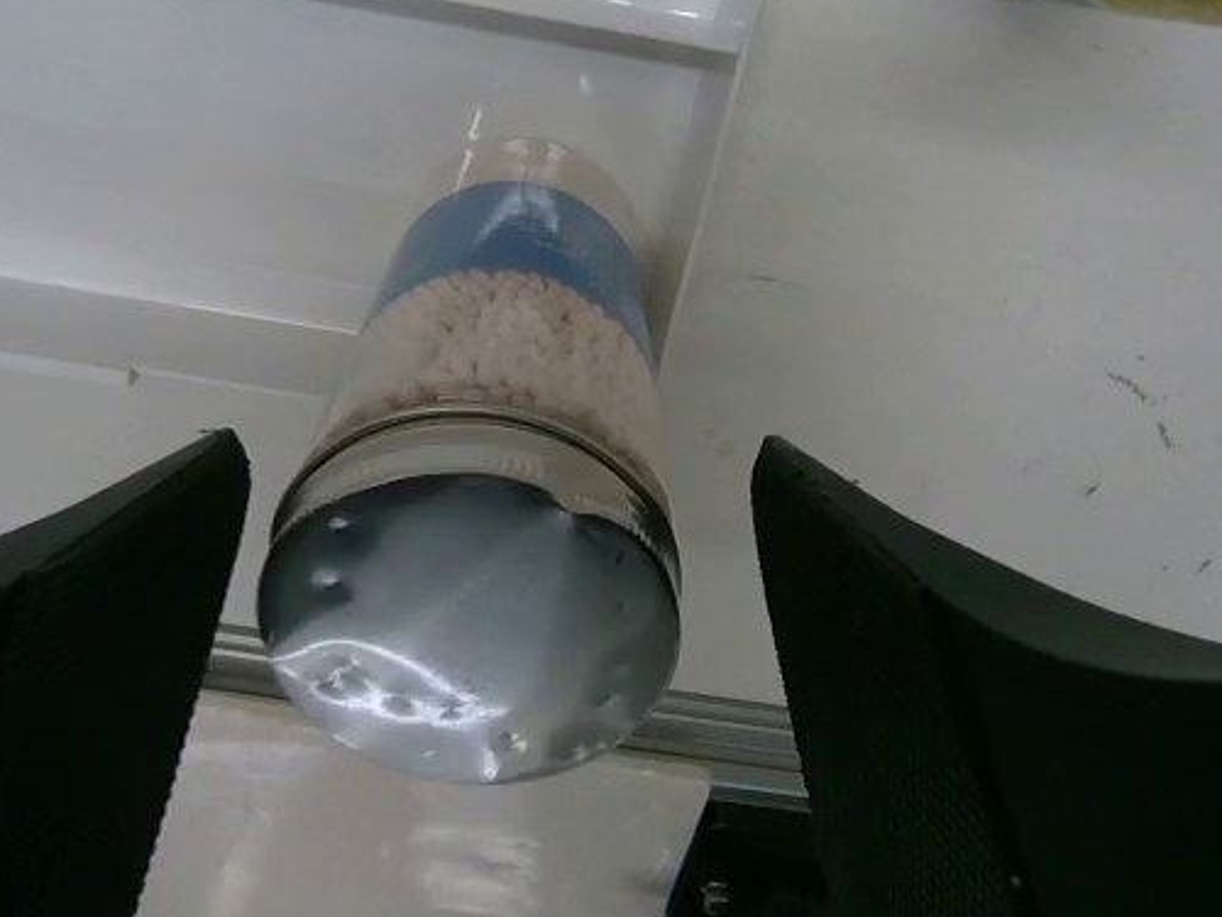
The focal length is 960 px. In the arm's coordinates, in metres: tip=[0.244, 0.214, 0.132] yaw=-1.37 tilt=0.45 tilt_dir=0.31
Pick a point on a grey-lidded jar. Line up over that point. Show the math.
Grey-lidded jar: at (470, 580)
Going straight down, the gripper lands at: (497, 458)
Gap right in the image ≈ -0.001 m
Gap up in the image ≈ 0.001 m
Image right, in the arm's axes = (cos(yaw), sin(yaw)) = (cos(-1.37), sin(-1.37)) = (0.199, -0.980)
Image up, in the arm's axes = (-sin(yaw), cos(yaw)) = (0.980, 0.199)
Move = gap right × image right + gap up × image up = -0.001 × (0.199, -0.980) + 0.001 × (0.980, 0.199) = (0.001, 0.001) m
Target = tip + move = (0.244, 0.214) + (0.001, 0.001) = (0.245, 0.215) m
Distance to move = √(0.001² + 0.001²) = 0.001 m
Already lined up (within 0.02 m)? 0.001 < 0.02, so yes
